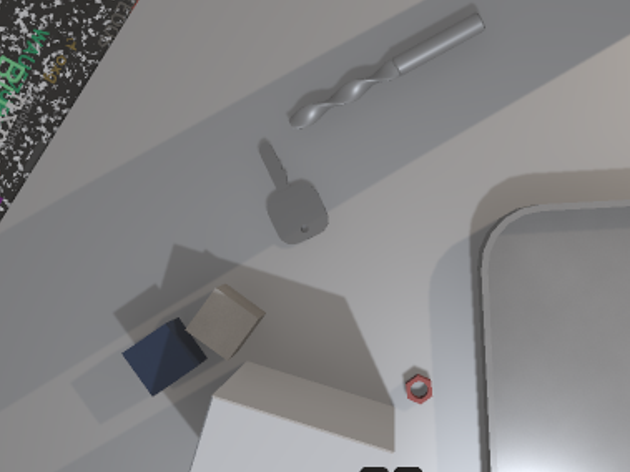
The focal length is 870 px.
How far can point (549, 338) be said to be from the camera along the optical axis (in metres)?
0.431

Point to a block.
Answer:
(165, 356)

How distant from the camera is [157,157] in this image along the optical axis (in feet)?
1.479

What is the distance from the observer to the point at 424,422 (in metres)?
0.441

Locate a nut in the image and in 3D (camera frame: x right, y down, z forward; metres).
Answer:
(419, 398), at (0.053, 0.082, 0.436)

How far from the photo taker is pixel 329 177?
0.443m

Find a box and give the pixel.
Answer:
(283, 461)

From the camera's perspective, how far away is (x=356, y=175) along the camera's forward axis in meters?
0.441

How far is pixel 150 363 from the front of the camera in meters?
0.427

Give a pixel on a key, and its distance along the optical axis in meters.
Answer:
(293, 203), 0.441 meters

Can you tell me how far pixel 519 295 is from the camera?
43.2 cm

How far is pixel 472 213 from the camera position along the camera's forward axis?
436 millimetres

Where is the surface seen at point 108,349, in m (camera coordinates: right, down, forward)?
(-0.105, 0.059, 0.455)

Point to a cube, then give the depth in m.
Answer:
(225, 321), 0.424 m
